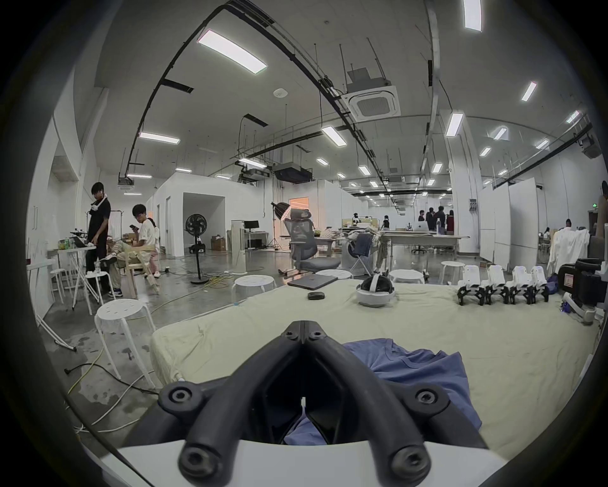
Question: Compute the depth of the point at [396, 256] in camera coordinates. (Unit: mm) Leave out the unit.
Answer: 4987

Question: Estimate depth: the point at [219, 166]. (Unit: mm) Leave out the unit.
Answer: 7796

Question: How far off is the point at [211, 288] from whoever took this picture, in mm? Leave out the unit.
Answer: 2410

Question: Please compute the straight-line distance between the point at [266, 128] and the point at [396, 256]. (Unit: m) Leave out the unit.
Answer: 6.679

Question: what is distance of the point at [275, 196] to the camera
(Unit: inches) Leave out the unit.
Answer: 316.0

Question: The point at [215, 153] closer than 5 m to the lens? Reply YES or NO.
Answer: NO.

